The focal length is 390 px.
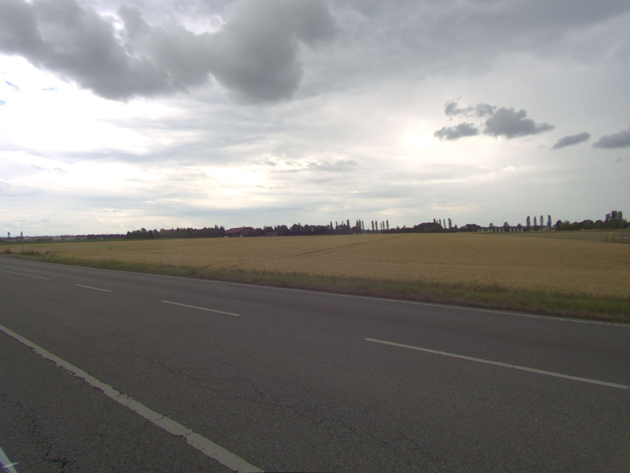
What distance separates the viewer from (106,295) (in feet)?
35.7

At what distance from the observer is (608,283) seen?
41.4ft

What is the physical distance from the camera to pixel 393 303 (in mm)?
9479

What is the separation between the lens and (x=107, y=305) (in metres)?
9.19

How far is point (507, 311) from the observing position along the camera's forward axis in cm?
838

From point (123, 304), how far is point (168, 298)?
1.25m

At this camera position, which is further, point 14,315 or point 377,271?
point 377,271

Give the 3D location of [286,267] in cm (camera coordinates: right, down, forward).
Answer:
(-148, 155, 2008)

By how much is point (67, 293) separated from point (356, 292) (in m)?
8.53

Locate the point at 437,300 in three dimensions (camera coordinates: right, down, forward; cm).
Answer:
(293, 149, 966)

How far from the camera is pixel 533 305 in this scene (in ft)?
28.7

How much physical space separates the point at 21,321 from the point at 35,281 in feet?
31.5

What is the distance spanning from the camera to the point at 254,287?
42.8ft

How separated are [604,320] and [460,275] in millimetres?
7198

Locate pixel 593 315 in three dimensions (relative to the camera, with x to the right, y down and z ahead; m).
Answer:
(5.26, 1.45, 7.82)

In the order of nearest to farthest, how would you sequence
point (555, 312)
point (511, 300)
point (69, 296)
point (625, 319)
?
point (625, 319)
point (555, 312)
point (511, 300)
point (69, 296)

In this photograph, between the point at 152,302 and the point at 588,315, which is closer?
the point at 588,315

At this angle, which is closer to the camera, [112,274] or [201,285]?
[201,285]

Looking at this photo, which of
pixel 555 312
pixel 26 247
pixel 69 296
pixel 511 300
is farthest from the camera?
pixel 26 247

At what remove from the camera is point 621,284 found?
12569 mm

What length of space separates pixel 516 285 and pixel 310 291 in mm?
6176

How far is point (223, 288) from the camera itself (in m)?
12.6

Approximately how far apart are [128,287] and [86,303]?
11.5ft
